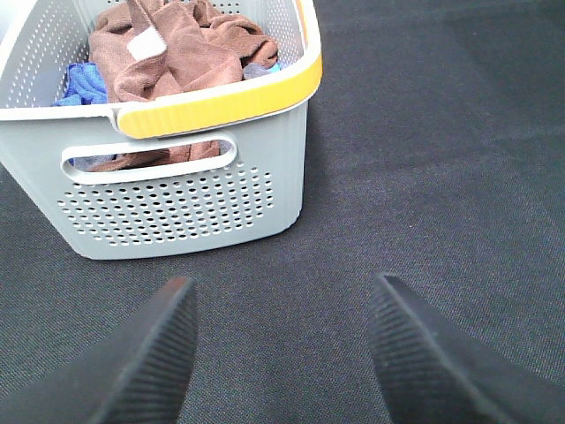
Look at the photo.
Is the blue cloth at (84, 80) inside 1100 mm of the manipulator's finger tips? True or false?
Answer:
True.
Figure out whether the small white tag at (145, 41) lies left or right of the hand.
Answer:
Left, no doubt.
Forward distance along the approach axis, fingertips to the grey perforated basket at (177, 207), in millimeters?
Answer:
233 mm.
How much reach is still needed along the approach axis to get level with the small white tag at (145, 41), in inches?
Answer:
14.6 in or so.
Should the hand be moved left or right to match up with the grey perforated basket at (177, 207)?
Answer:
left
